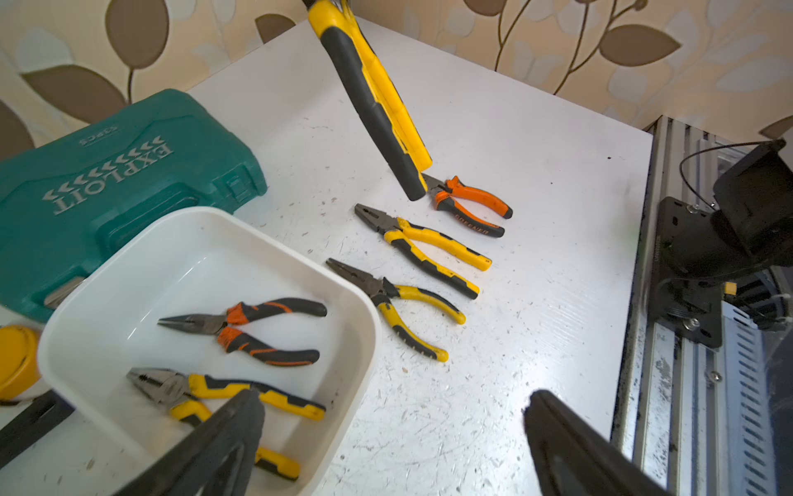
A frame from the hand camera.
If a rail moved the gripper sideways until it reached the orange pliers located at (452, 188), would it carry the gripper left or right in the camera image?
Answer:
Right.
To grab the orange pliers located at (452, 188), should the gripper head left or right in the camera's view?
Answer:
Right.
